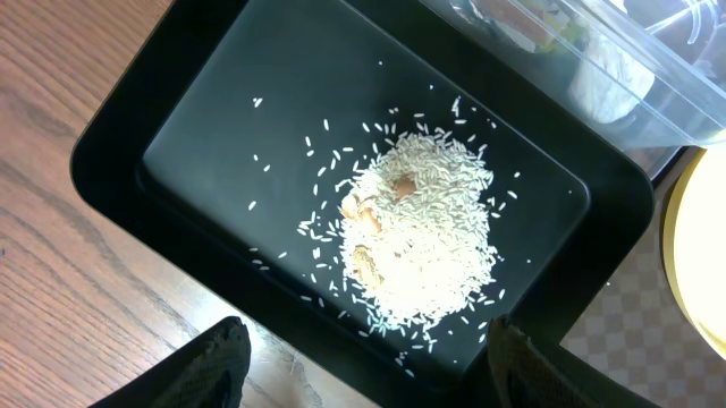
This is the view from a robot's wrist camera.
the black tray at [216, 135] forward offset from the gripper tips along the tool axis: 0.150 m
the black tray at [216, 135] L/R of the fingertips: left
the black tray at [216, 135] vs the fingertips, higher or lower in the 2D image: higher
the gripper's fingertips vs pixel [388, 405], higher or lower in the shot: higher
